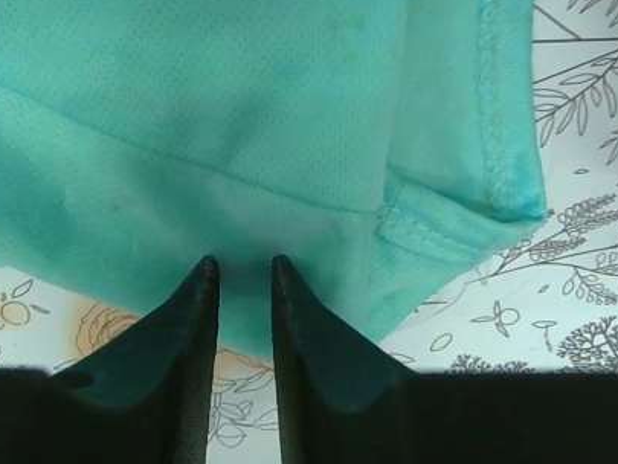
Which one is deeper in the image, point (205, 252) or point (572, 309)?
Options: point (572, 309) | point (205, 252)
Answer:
point (572, 309)
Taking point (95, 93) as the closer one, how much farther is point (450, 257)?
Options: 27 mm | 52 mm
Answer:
27 mm
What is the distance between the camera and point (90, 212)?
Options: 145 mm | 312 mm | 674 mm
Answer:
145 mm
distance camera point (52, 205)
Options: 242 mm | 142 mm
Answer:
142 mm
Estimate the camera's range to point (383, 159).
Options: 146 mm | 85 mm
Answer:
146 mm
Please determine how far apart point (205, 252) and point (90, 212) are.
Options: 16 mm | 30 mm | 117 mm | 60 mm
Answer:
30 mm
